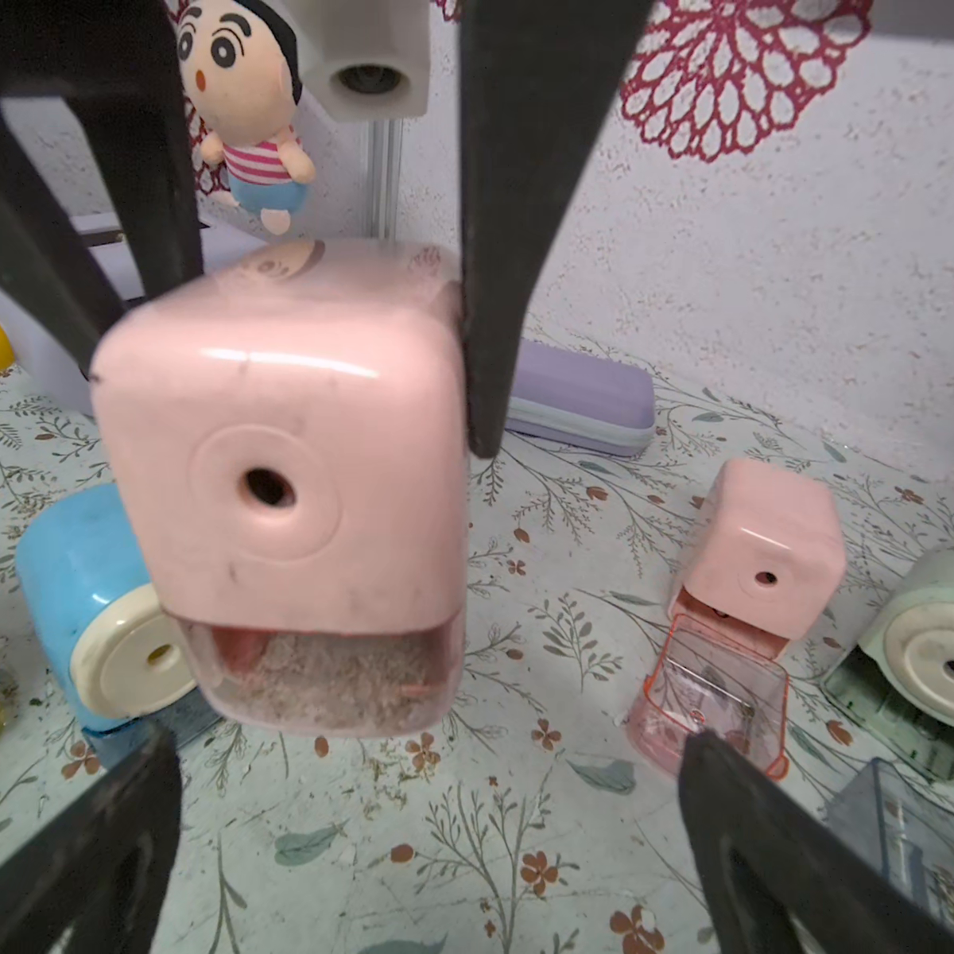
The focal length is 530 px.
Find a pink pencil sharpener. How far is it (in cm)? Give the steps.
Pixel: (281, 463)
Edge pixels: (120, 496), (466, 483)
Size in the image = √((466 − 120)² + (496 − 483)²) = 346 px
Actual size ≈ 5.1 cm
Distance = focal length × actual size ÷ size in the image = 530 × 5.1 ÷ 346 = 7.8 cm
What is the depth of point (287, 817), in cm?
20.0
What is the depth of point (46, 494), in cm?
31.4
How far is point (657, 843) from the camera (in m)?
0.21
